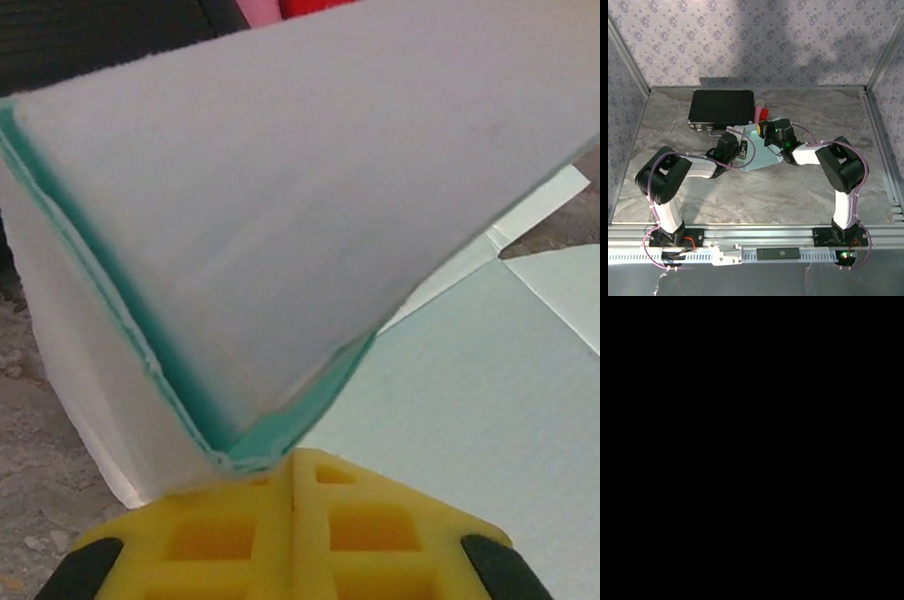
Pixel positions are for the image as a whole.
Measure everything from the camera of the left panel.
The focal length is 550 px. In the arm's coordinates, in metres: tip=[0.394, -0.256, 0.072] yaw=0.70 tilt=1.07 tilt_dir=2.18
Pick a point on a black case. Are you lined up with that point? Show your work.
Black case: at (11, 83)
Spot straight below the gripper: (255, 539)
Error right in the picture ≈ -0.063 m
Error up in the picture ≈ 0.077 m
Picture right, in the arm's axes = (cos(yaw), sin(yaw)) = (cos(0.70), sin(0.70)) = (0.765, 0.644)
Picture up, in the arm's axes = (-sin(yaw), cos(yaw)) = (-0.644, 0.765)
Move = error right × picture right + error up × picture up = -0.063 × (0.765, 0.644) + 0.077 × (-0.644, 0.765) = (-0.098, 0.018) m
Goal = tip + move = (0.394, -0.256) + (-0.098, 0.018) = (0.296, -0.238) m
Length of the move = √((-0.098)² + 0.018²) = 0.100 m
Lined up (within 0.02 m)? 0.100 ≥ 0.02, so no
